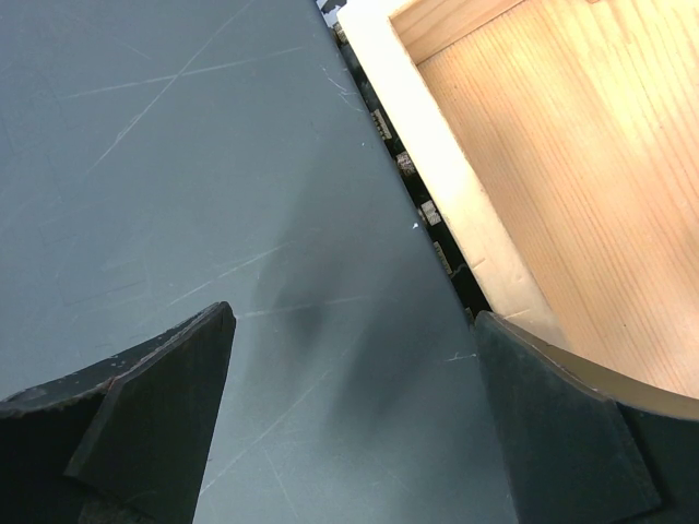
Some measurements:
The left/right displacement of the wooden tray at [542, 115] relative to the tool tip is 0.08 m right.
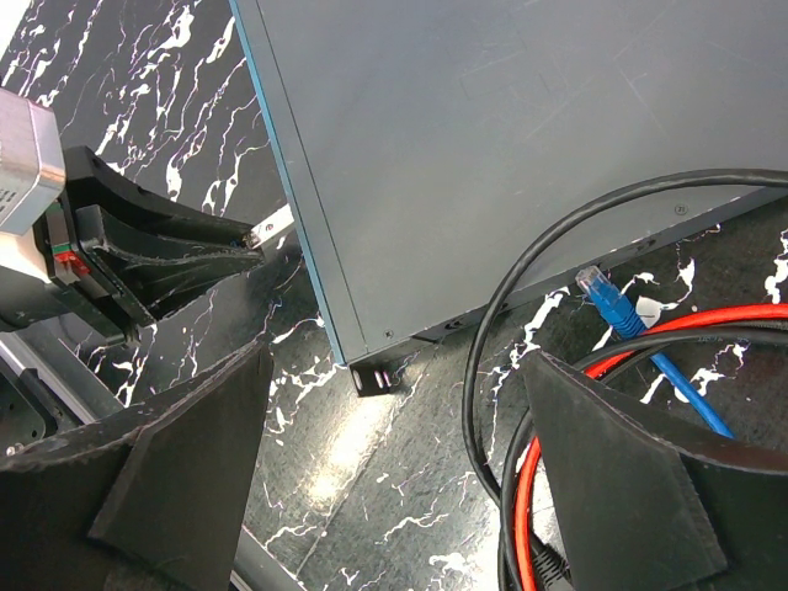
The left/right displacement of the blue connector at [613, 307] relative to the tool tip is 0.11 m right.
